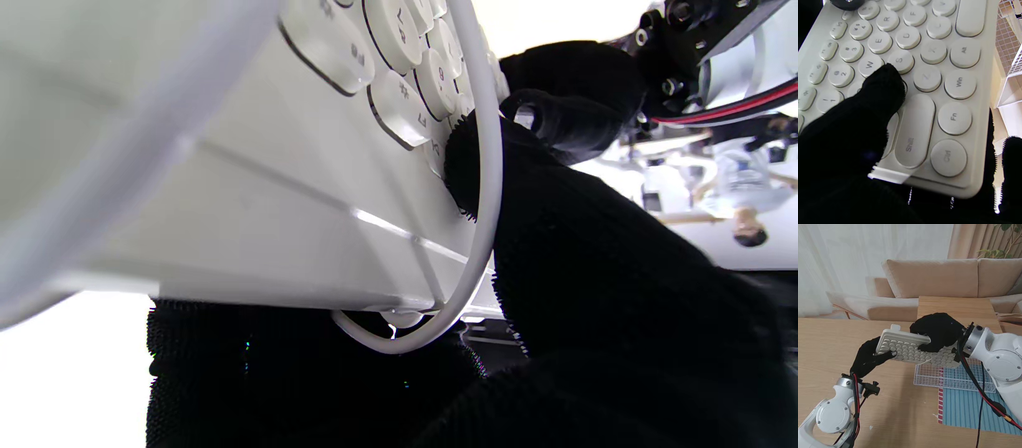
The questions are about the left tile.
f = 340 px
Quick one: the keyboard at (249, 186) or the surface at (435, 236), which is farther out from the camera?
surface at (435, 236)

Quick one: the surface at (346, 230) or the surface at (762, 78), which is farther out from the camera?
surface at (762, 78)

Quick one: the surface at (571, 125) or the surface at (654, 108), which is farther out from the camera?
surface at (654, 108)

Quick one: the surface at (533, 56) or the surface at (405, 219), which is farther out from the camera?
surface at (533, 56)

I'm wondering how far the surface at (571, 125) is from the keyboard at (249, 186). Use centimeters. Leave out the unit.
16.4

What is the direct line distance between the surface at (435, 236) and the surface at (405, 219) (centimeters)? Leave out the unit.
1.4

